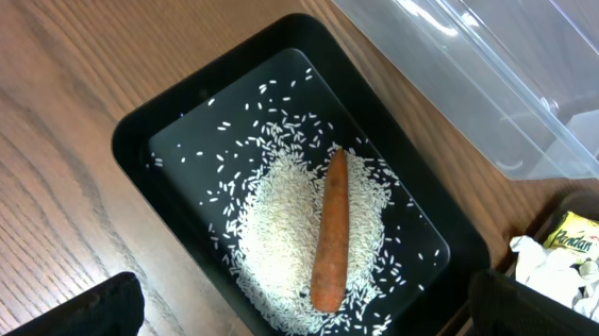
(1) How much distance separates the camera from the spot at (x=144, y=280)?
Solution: Approx. 26.2 cm
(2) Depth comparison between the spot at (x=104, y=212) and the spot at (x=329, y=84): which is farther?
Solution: The spot at (x=329, y=84)
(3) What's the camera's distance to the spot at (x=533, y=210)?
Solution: Approx. 34.8 cm
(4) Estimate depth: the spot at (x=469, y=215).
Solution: Approx. 33.1 cm
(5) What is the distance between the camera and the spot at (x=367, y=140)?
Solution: Approx. 31.2 cm
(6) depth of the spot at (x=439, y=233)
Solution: Approx. 31.8 cm
